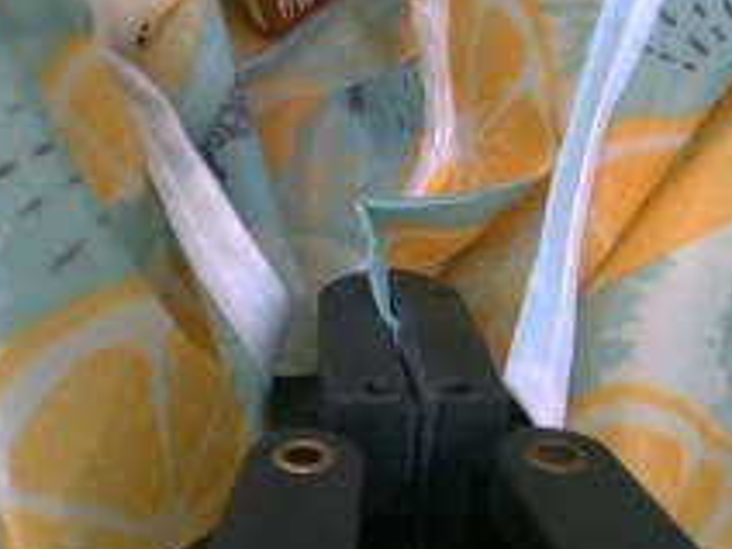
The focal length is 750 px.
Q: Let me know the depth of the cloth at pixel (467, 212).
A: 10.1 cm.
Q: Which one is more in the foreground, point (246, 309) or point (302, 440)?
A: Point (302, 440).
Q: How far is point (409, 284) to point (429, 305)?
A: 0.5 cm.
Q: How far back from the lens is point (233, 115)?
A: 10.5 cm.
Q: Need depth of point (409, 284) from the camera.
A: 9.9 cm.
